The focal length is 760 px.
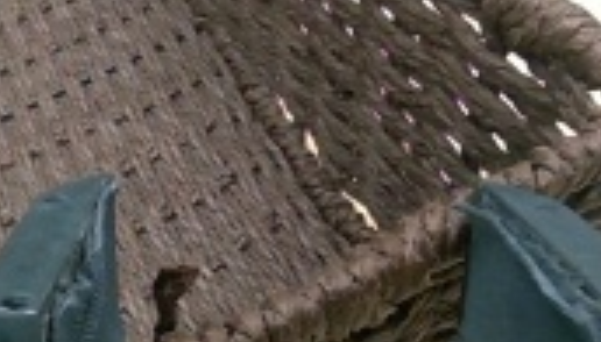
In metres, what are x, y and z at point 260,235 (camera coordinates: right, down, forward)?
(-0.013, 0.021, 0.246)

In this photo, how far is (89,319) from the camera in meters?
0.083

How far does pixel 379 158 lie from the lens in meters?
0.234

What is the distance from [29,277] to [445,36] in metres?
0.149

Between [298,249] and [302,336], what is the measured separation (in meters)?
0.140

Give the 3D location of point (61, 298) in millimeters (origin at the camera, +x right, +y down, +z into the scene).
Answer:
(-25, 13, 76)

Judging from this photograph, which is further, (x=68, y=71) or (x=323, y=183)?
(x=68, y=71)

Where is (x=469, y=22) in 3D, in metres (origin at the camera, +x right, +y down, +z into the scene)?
(0.041, -0.037, 0.193)

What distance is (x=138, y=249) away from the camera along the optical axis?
242 millimetres

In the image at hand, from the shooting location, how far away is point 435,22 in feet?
0.666

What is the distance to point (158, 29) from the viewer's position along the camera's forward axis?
30.5 cm

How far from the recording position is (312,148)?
0.864ft

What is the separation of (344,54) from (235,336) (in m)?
0.153

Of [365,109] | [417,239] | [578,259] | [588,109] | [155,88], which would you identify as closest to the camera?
[578,259]

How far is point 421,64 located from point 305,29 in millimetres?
54

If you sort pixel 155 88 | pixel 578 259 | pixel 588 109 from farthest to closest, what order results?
pixel 155 88 → pixel 588 109 → pixel 578 259

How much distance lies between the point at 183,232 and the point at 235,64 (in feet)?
0.251

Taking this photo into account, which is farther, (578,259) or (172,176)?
(172,176)

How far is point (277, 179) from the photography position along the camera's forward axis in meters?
0.260

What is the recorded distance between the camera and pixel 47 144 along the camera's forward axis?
269mm

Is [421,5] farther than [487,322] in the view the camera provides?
Yes

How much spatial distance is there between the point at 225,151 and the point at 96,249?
0.180 metres

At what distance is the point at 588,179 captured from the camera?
0.155 meters
